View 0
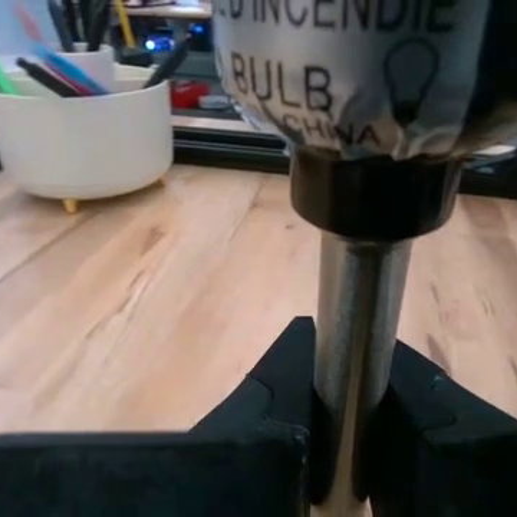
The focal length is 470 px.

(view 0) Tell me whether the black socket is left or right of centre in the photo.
right
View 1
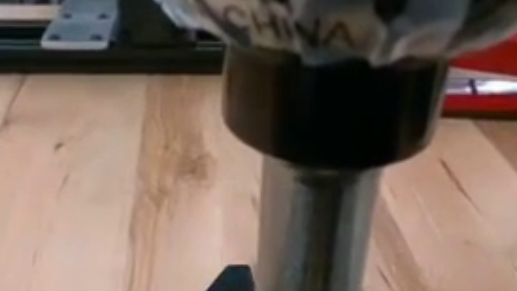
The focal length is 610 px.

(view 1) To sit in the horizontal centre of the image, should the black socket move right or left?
left
